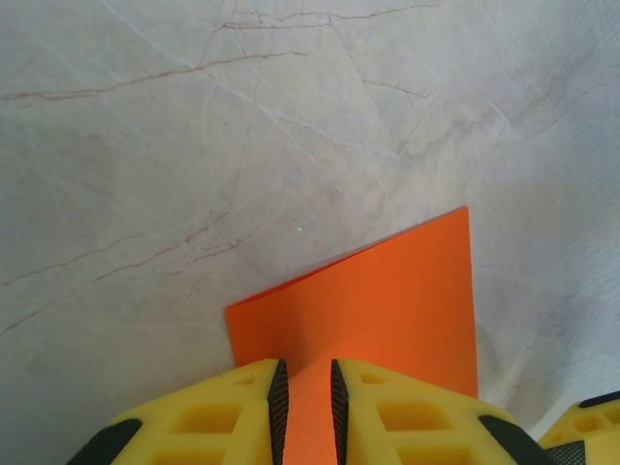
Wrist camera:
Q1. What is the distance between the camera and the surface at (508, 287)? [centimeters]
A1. 15.9cm

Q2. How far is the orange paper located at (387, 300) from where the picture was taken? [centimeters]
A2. 11.5cm

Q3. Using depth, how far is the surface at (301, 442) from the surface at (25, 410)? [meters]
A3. 0.065m

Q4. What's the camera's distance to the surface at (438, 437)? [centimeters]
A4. 5.7cm

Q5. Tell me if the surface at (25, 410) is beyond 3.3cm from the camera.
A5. yes

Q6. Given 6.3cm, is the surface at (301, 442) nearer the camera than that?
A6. no

